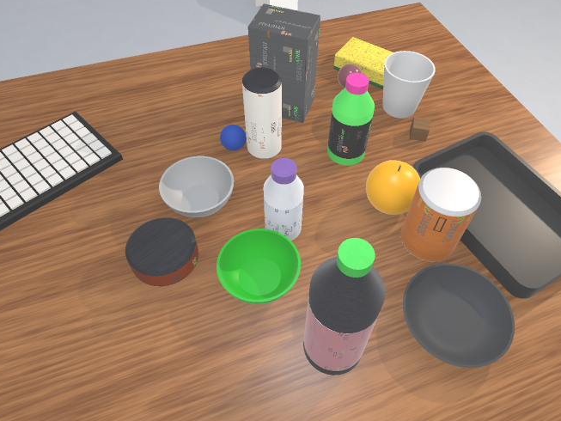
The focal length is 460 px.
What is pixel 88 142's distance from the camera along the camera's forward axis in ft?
2.318

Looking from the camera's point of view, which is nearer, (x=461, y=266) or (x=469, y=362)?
(x=469, y=362)

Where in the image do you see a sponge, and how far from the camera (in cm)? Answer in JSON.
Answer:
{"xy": [363, 59], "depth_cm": 81.0}

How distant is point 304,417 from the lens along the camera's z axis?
49.3 centimetres

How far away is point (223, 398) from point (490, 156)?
52.7cm

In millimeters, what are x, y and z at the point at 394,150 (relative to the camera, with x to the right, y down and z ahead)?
(180, -94, 723)

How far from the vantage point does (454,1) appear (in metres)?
2.200

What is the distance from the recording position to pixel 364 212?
25.64 inches

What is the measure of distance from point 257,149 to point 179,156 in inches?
4.79

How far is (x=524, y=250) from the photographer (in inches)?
24.03

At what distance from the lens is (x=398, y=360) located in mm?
527

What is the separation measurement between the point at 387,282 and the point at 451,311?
3.33 inches

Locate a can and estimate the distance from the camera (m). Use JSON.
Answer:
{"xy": [161, 251], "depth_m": 0.573}

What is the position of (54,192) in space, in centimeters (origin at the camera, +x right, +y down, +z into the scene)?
(-31.1, -2.6, 65.5)

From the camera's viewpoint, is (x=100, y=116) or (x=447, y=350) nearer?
(x=447, y=350)

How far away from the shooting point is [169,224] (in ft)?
1.956

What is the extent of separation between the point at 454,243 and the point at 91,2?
214.8cm

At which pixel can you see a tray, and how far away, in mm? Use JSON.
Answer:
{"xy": [518, 216], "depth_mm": 643}

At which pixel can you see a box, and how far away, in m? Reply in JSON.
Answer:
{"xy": [287, 54], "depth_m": 0.663}

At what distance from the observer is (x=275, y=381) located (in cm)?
51.4
